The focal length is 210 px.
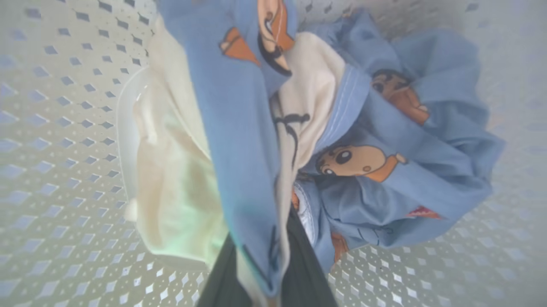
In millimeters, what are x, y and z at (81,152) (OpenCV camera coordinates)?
(-115, 3, 121)

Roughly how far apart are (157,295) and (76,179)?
104 mm

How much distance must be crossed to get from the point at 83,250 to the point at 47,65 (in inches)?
4.05

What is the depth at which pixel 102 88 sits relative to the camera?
0.389 feet

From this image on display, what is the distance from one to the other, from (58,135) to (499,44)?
23.0 centimetres

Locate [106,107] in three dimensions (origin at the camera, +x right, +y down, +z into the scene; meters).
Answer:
(-0.105, -0.026, 0.129)

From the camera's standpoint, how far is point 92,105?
12.0 cm

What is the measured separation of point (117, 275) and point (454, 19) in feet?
0.818

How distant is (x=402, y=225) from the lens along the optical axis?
0.401 ft

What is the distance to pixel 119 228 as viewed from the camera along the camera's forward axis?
145mm

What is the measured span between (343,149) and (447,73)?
65 millimetres

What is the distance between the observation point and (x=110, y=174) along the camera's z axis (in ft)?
0.465

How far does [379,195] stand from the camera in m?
0.106

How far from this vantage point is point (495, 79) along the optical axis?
10.6 centimetres

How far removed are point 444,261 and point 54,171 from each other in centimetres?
24.7

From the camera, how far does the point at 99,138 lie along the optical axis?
13.2 cm

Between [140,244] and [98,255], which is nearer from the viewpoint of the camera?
[98,255]

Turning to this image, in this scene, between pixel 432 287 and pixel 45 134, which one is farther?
pixel 432 287

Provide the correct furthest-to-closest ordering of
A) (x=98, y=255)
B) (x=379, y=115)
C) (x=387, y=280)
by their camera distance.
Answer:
(x=387, y=280), (x=98, y=255), (x=379, y=115)

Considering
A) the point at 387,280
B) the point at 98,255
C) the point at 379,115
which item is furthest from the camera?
the point at 387,280

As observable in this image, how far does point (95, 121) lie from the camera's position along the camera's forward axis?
0.413 ft

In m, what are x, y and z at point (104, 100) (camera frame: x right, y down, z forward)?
(-0.103, -0.029, 0.125)

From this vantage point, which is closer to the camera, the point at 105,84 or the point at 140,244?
the point at 105,84
